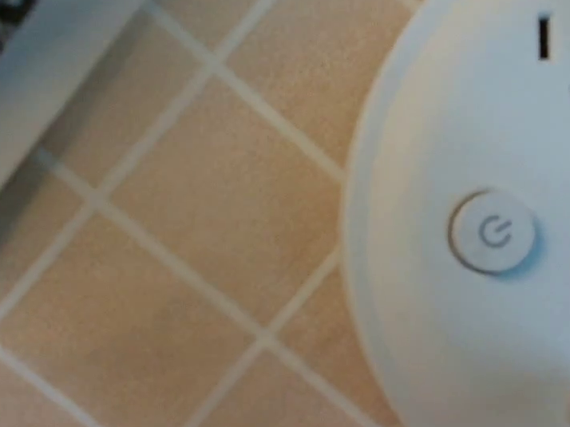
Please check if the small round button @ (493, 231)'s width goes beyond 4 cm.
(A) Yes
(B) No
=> B
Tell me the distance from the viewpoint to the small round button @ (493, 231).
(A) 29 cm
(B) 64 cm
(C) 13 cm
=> C
